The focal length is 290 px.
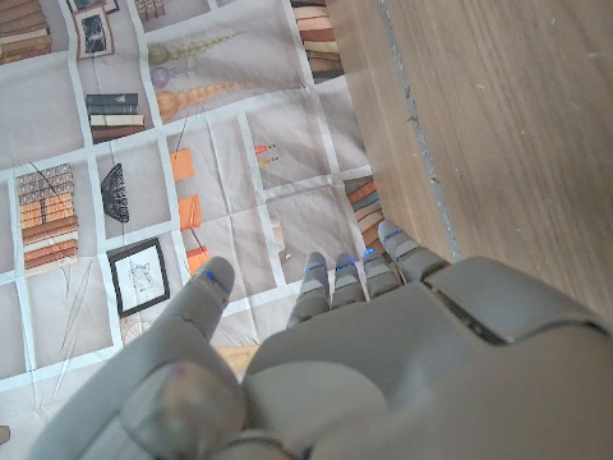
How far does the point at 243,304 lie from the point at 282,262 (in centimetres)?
9.5

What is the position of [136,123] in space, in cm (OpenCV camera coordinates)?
(-32.9, -19.1, 59.9)

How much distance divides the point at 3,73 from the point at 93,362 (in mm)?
570

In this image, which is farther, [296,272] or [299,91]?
[299,91]

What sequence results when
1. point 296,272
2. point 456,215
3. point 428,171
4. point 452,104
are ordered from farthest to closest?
point 296,272 > point 428,171 > point 456,215 > point 452,104

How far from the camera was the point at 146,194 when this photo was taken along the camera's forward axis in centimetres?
57.1

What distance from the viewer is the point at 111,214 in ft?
1.871

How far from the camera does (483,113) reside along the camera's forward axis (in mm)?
165

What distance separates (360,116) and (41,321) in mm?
655

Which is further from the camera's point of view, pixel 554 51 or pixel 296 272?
pixel 296 272

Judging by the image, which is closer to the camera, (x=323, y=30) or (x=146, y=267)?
(x=146, y=267)

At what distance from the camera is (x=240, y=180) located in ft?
1.828

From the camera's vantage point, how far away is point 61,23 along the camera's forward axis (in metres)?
0.663

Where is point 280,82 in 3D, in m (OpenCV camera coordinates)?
(-0.049, -0.271, 0.586)

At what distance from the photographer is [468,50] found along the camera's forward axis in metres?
0.167

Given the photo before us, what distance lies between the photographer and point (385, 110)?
35.9 cm

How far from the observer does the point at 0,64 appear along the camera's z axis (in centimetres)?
65.3

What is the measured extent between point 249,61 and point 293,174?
0.239m

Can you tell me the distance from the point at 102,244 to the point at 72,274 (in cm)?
7.0

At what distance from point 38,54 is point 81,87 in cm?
12.2

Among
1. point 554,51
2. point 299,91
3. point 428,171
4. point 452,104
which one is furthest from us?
point 299,91

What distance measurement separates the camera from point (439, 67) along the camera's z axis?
0.667ft

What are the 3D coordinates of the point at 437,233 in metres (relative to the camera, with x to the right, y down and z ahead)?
(0.135, 0.003, 0.280)
